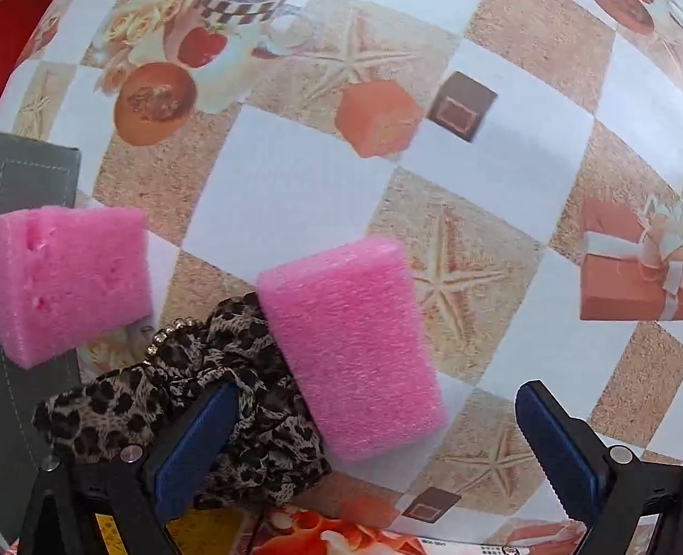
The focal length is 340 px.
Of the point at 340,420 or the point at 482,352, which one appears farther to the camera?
the point at 482,352

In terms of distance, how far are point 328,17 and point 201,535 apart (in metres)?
0.220

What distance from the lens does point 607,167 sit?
0.339 feet

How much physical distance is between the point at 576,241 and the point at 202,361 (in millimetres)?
149

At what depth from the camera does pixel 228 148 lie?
0.395 ft

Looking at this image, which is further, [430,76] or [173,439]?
[430,76]

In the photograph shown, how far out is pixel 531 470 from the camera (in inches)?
4.90

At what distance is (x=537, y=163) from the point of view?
0.108m

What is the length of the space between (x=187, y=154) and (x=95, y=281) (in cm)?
6.2

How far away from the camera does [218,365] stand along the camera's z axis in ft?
0.354

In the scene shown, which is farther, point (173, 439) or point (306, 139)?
point (306, 139)

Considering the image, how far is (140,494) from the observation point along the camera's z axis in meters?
0.053

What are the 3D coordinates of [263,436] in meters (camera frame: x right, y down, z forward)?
(-0.029, 0.055, 0.106)

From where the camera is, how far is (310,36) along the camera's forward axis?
4.34 inches

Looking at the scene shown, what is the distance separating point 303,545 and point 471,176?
0.542ft

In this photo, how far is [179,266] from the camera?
129 mm

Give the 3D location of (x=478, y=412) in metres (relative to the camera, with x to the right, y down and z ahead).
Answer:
(0.056, 0.057, 0.124)

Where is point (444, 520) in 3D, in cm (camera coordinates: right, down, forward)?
(4.9, 12.4, 13.3)

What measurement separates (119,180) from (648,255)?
0.809 ft

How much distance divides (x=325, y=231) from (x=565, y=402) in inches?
5.03

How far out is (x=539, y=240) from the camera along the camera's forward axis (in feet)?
0.367
